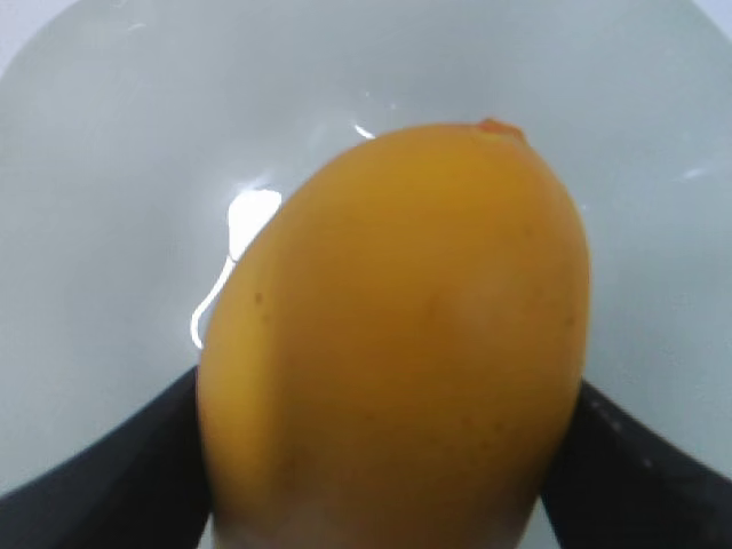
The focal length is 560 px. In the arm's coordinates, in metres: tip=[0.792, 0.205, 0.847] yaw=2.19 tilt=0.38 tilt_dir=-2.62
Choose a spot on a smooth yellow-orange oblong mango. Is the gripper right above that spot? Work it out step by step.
Smooth yellow-orange oblong mango: at (396, 342)
Spot straight below the gripper: (379, 420)
Offset right in the image ~ -0.001 m
Offset up in the image ~ 0.023 m
Image right, in the arm's axes = (cos(yaw), sin(yaw)) = (cos(2.19), sin(2.19)) = (-0.580, 0.814)
Image up, in the arm's axes = (-sin(yaw), cos(yaw)) = (-0.814, -0.580)
Move = offset right * image right + offset up * image up = -0.001 * (-0.580, 0.814) + 0.023 * (-0.814, -0.580) = (-0.018, -0.014) m
Goal = tip + move = (0.792, 0.205) + (-0.018, -0.014) = (0.774, 0.191) m
Length of the move = sqrt((-0.018)**2 + (-0.014)**2) = 0.023 m
Lined up (within 0.02 m)? 0.023 >= 0.02, so no
